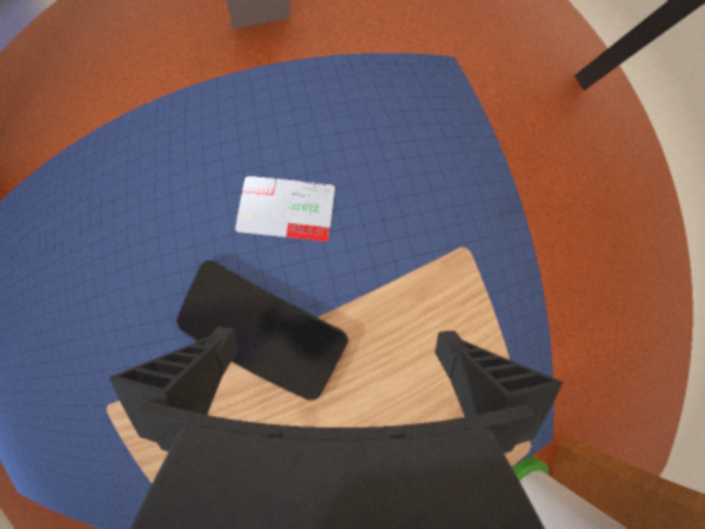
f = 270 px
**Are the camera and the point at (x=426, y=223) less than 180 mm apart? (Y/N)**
N

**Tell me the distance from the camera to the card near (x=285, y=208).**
240 mm

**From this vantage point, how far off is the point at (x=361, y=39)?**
1016 mm

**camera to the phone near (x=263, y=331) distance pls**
220 mm

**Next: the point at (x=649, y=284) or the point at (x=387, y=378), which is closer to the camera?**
the point at (x=387, y=378)

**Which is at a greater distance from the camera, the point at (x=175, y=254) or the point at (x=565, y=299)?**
the point at (x=565, y=299)

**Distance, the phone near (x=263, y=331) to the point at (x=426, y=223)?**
180 mm

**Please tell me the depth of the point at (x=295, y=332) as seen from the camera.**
224 mm

